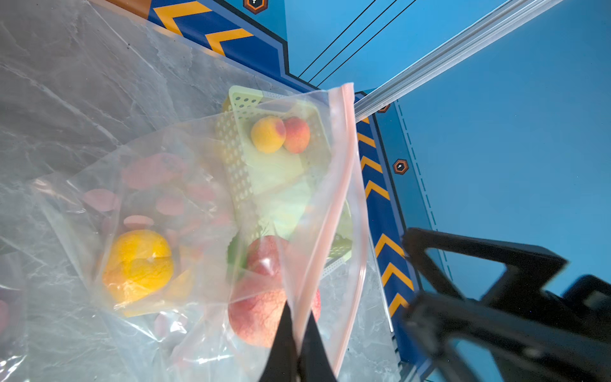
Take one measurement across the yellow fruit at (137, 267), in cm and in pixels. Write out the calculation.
True size ≈ 7.0 cm
Edges: (121, 235), (151, 293)
Apparent size = √((151 − 121)² + (293 − 235)²) = 65 px
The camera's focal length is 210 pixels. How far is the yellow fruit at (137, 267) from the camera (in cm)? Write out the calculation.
Depth = focal length × true size / apparent size = 210 × 7.0 / 65 = 22.6 cm
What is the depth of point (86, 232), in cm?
23.2
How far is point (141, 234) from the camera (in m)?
0.25
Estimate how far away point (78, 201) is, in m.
0.23
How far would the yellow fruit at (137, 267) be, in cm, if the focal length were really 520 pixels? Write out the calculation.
Depth = focal length × true size / apparent size = 520 × 7.0 / 65 = 56.0 cm
